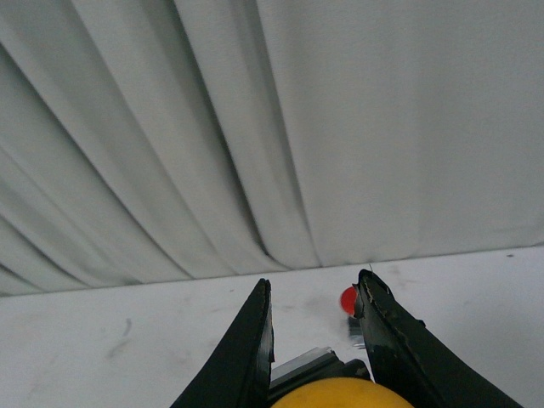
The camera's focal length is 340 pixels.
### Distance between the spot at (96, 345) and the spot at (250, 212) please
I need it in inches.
13.6 inches

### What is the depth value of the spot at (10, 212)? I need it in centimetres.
50.1 centimetres

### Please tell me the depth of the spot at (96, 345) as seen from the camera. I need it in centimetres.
53.7 centimetres

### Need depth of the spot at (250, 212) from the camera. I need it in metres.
0.440 metres

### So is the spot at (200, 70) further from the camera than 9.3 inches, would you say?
yes

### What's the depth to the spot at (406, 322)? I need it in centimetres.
7.5 centimetres

